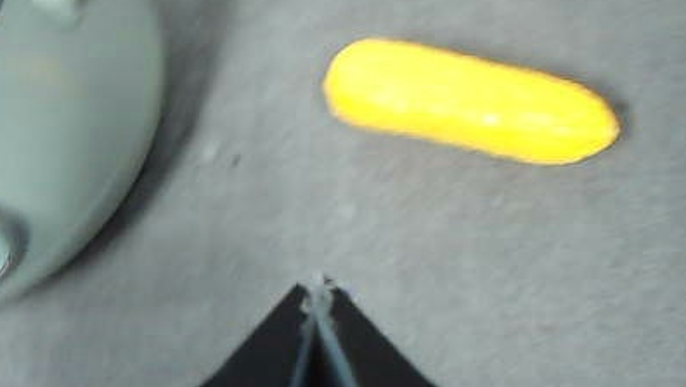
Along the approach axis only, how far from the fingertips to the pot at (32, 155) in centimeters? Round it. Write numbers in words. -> Twenty-two centimetres.
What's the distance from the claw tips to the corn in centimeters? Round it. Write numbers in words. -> Twenty-two centimetres.
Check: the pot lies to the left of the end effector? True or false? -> True.
